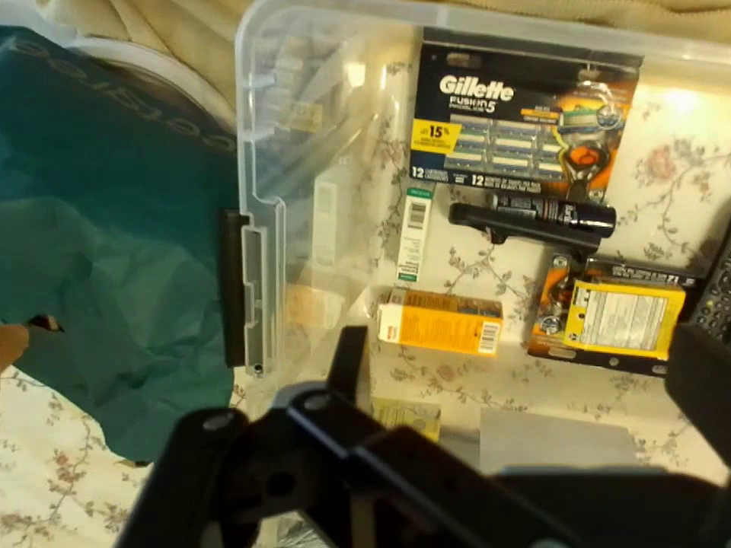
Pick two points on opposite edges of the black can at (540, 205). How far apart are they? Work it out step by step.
Real size ≈ 12.5 cm
Endpoints: (495, 194), (615, 224)
Apparent size = √((615 - 495)² + (224 - 194)²) = 124 px
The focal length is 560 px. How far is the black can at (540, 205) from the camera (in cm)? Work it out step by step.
Depth = focal length · real size / apparent size = 560 · 12.5 / 124 = 56.5 cm
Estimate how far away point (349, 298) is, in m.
0.653
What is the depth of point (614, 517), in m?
0.086
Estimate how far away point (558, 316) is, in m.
0.618
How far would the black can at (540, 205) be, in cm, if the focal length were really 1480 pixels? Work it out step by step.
Depth = focal length · real size / apparent size = 1480 · 12.5 / 124 = 149.2 cm
